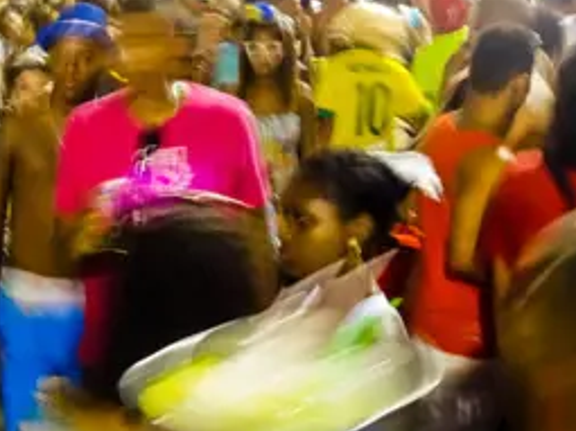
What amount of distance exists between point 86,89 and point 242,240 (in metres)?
2.91

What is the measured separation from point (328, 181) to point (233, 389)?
1582 millimetres

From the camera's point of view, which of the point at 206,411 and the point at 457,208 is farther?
the point at 457,208

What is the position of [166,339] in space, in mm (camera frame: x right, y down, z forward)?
(-230, 234, 2449)

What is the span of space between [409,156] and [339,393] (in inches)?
77.9

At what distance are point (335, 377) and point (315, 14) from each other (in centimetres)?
911

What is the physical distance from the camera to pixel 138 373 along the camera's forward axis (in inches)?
89.3

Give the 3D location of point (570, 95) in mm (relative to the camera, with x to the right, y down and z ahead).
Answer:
(855, -366, 4042)

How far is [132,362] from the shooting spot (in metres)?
2.46

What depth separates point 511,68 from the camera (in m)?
4.17

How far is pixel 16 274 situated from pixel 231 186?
850 mm

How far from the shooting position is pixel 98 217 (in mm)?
3300

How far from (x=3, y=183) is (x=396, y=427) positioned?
8.89 ft

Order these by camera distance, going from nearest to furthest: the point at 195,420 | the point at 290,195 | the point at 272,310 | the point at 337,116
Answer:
the point at 195,420 < the point at 272,310 < the point at 290,195 < the point at 337,116

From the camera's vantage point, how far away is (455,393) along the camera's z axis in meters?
3.97

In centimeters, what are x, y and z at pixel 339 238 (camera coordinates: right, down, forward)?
(14, 6, 366)

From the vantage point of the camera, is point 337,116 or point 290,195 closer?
point 290,195

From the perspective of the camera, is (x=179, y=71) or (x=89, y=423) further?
(x=179, y=71)

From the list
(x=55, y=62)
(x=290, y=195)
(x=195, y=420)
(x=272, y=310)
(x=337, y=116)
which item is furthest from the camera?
(x=337, y=116)

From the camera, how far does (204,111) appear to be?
13.1ft

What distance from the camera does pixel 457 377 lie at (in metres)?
3.98

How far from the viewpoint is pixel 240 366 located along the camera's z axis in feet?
7.23

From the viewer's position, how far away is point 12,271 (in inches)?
171
